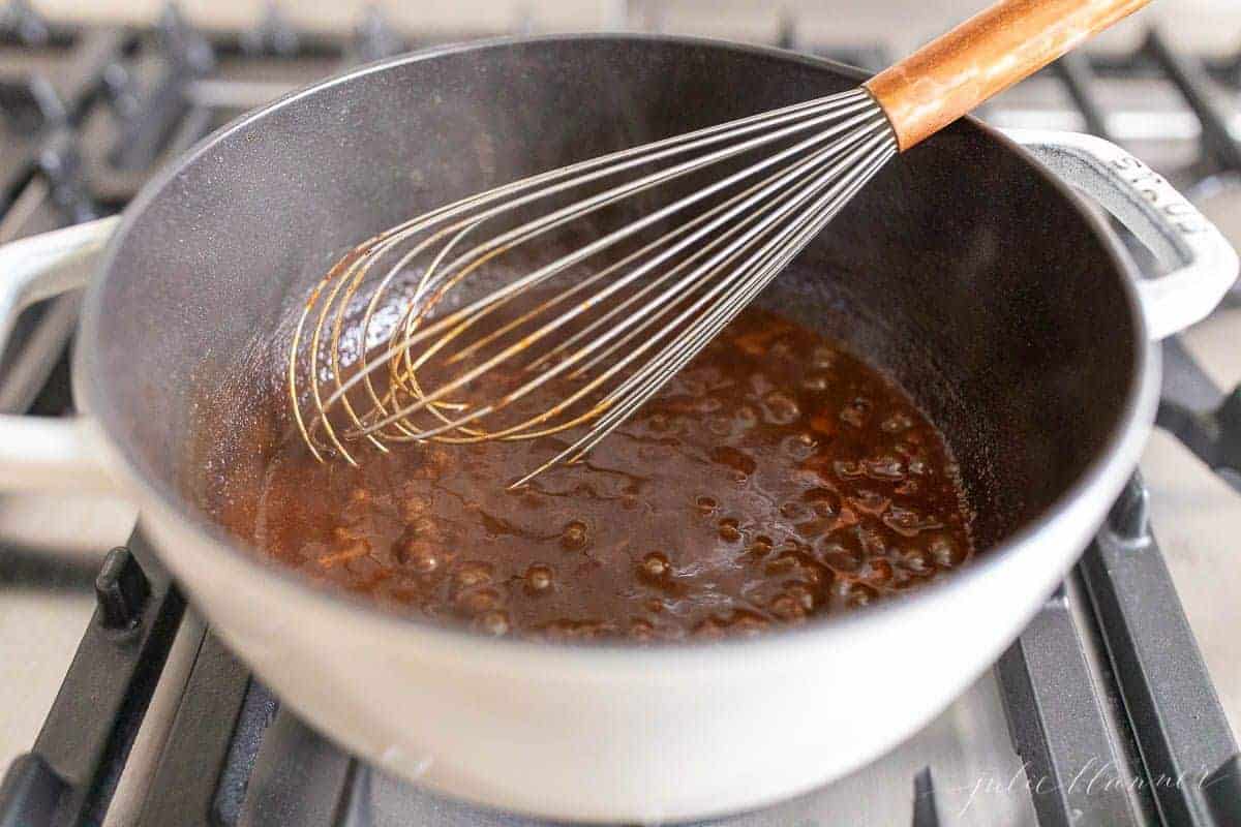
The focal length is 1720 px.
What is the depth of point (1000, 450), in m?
0.533
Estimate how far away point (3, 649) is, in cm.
49.7
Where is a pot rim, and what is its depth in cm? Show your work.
Location: (616, 650)
Edge pixels: (81, 397), (1138, 449)
Span in the image = √((1138 - 81)² + (449 - 397)²) = 1058 px
True span ≈ 23.5 cm
Depth = focal length × true span / span in the image = 1720 × 23.5 / 1058 = 38.2 cm
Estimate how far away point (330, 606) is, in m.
0.368
